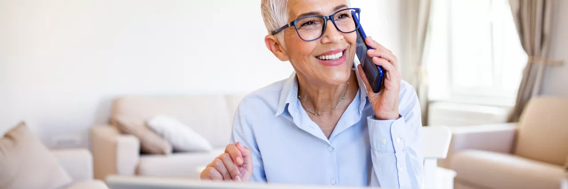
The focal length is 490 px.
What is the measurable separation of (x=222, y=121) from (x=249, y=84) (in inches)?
25.1

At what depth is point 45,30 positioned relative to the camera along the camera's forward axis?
3984 millimetres

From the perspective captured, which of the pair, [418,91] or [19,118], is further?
[418,91]

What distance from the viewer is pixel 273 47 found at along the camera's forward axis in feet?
4.66

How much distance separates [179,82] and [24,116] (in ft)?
4.25

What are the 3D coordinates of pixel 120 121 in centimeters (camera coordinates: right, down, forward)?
(-117, 20, 352)

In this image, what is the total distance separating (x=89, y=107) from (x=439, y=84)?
3431mm

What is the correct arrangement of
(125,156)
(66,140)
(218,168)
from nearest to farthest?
(218,168), (125,156), (66,140)

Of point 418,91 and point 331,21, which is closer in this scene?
point 331,21

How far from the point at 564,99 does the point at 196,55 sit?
3.00 m

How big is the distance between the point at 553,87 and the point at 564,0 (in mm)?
650

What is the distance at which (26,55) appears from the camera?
3.88 meters

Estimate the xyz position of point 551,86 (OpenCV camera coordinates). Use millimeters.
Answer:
(2030, -57, 3707)

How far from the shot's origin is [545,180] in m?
2.63

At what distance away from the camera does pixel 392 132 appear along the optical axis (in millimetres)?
1170

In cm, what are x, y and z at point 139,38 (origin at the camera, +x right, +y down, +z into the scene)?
(-128, -50, 430)

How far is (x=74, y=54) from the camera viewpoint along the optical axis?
410 centimetres

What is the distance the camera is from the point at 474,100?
4.55 meters

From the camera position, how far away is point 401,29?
5.43 m

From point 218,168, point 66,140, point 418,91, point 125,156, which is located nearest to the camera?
point 218,168

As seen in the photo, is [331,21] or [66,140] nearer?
[331,21]

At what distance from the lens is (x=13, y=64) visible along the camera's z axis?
375 centimetres

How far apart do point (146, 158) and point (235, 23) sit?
5.75 feet
